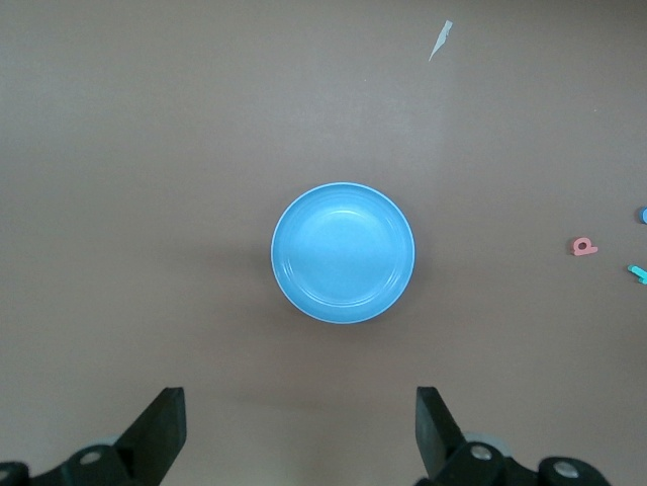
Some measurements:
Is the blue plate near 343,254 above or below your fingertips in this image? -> above
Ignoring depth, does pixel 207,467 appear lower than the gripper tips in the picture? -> yes
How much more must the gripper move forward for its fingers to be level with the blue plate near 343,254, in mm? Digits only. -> 399
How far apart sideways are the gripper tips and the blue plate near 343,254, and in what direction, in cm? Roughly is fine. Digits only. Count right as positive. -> +3
